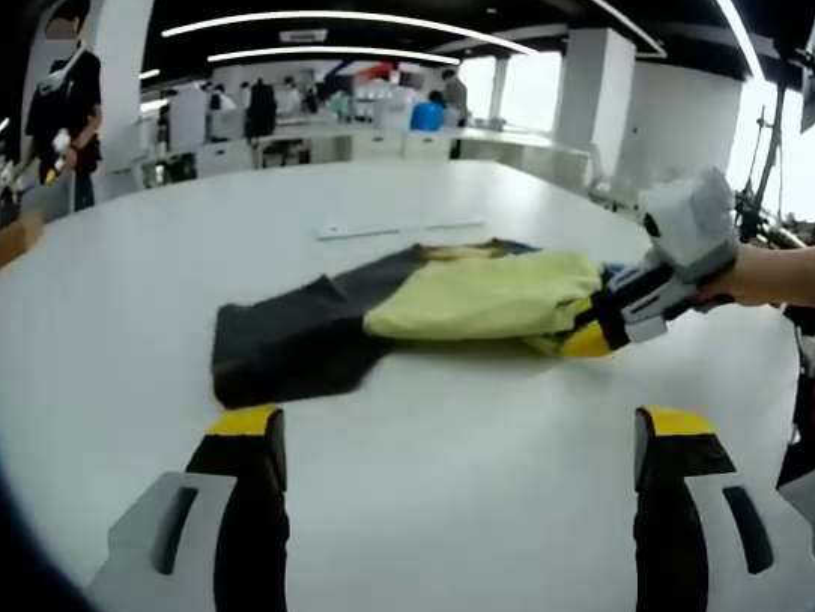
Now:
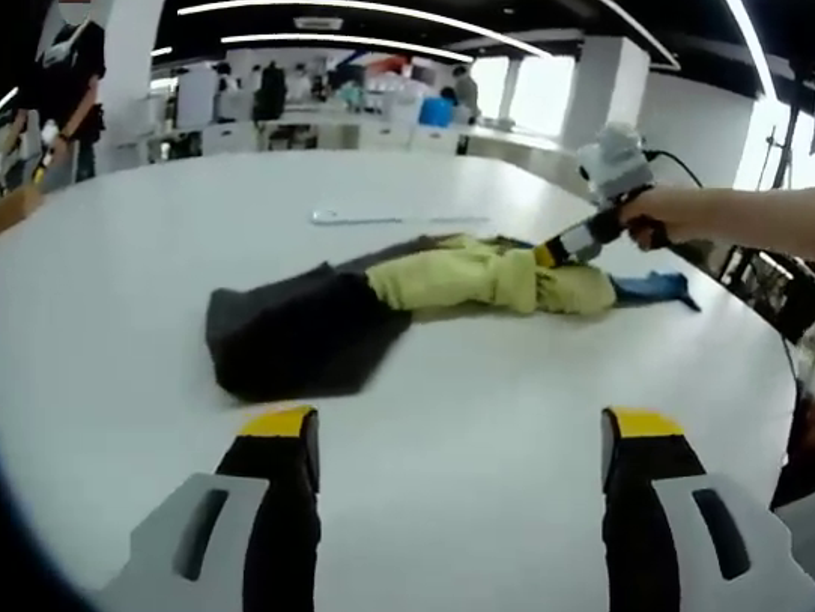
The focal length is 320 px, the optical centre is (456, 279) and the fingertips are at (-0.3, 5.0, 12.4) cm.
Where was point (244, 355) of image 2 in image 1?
[248, 367]
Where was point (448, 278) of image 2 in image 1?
[446, 287]
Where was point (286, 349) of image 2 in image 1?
[290, 360]
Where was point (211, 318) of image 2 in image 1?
[219, 332]
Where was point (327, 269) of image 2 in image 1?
[325, 282]
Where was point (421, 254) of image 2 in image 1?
[417, 264]
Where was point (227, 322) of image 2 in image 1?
[234, 336]
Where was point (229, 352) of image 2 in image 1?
[233, 364]
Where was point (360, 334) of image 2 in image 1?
[360, 344]
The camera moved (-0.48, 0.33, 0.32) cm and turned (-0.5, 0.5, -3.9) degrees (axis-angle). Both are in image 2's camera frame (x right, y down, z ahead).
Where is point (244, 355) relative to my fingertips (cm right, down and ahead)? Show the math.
In image 1: (248, 367)
Lens distortion: too large to triangulate
Estimated depth ≈ 16.9 cm
Right of the camera ≈ -13.7 cm
Down from the camera ≈ 4.9 cm
From the fingertips = (right, down, depth) - fingertips = (-13.7, 4.9, 16.9) - (-0.3, 5.0, 12.4) = (-13.4, -0.1, 4.5) cm
If I closed now, would that point be between the fingertips? no
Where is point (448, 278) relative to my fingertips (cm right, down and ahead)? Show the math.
In image 1: (446, 287)
Lens distortion: small
Without the rotation = (446, 287) rotated by (0.5, -0.5, 3.9) degrees = (443, 283)
Disparity in x = 443 - 448 = -5 px, too small to triangulate
Estimated depth ≈ 28.8 cm
Right of the camera = (x - centre x) × depth / focal length = (448 - 456) × 28.8 / 320 = -0.7 cm
Down from the camera = (y - centre y) × depth / focal length = (278 - 279) × 28.8 / 320 = -0.1 cm
From the fingertips = (right, down, depth) - fingertips = (-0.7, -0.1, 28.8) - (-0.3, 5.0, 12.4) = (-0.4, -5.1, 16.4) cm
If I closed now, would that point be between the fingertips? no
